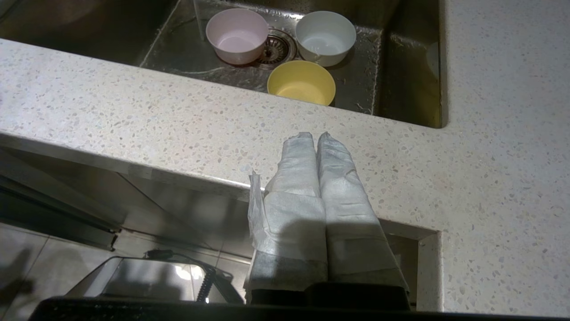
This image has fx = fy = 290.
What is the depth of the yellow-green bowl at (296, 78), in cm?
54.0
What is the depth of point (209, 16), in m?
0.656
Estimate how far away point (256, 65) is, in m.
0.601
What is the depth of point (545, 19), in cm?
34.9
